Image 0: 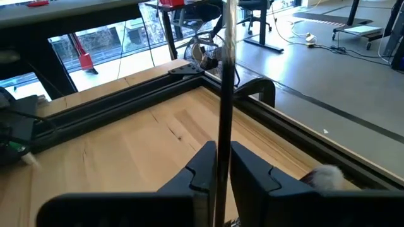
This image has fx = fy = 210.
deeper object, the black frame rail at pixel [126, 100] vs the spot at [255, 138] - The black frame rail at pixel [126, 100].
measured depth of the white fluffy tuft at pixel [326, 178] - 9.6 cm.
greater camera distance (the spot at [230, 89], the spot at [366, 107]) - The spot at [366, 107].
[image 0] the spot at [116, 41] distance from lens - 302.0 cm.
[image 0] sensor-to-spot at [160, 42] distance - 315.0 cm.
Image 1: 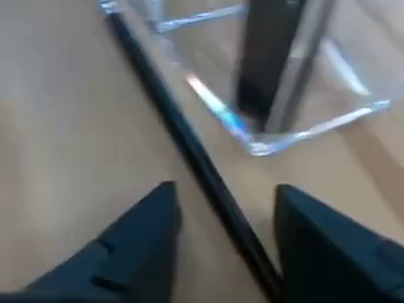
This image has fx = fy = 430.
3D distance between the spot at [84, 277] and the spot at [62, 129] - 6.6 cm.
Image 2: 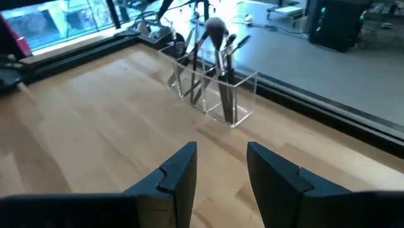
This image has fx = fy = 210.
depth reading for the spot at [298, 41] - 256.0 cm.
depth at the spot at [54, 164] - 29.1 cm.
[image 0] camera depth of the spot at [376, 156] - 124.1 cm.
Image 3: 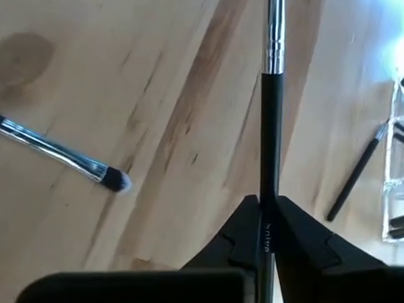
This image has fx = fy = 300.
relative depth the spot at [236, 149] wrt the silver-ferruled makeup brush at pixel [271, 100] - 9.5 cm.
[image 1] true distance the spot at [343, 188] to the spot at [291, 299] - 3.9 cm.
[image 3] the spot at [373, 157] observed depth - 27.0 cm.
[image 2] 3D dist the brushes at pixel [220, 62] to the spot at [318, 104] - 17.4 cm.
